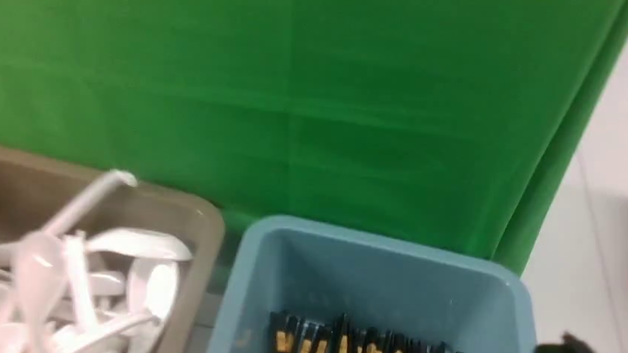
Operator: Does the camera see the point at (19,93) from a shorter distance than the point at (596,15)?
Robot: nope
Operator: Tell me the distance from the viewpoint to the point at (334,210). [inches] Roughly is fine.
Robot: 20 inches
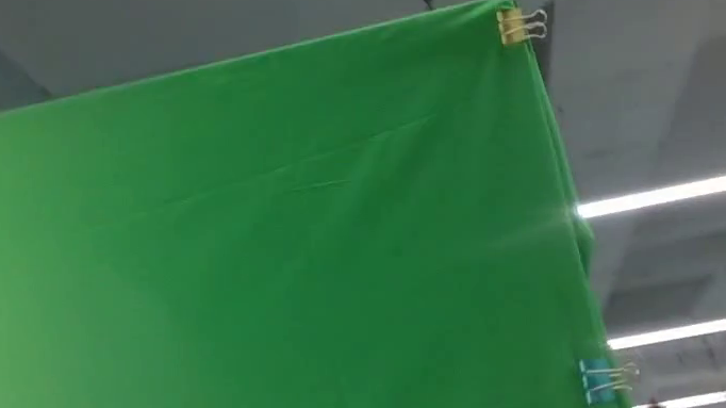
Operator: Does the camera see the point at (671,311) from a shorter distance than the point at (9,36)?
Robot: nope
Operator: Tell me the distance from the viewpoint to the point at (114,34). [inches] Roughly is fine.
Robot: 115 inches
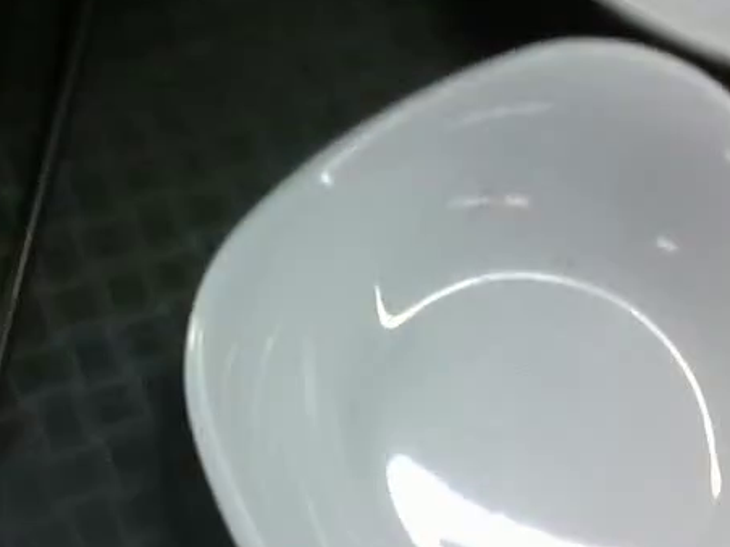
Operator: Tell me the distance from the viewpoint to the point at (506,207). [inches] Roughly is fine.
Robot: 12 inches
